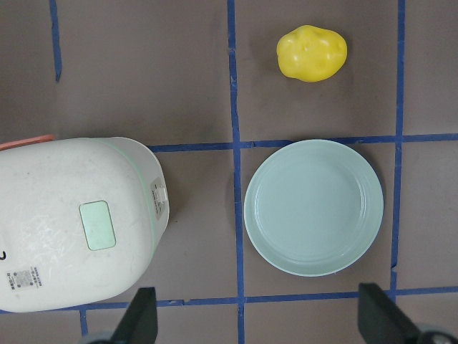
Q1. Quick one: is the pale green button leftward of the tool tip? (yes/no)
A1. Yes

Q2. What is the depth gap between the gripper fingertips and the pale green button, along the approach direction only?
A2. Around 147 mm

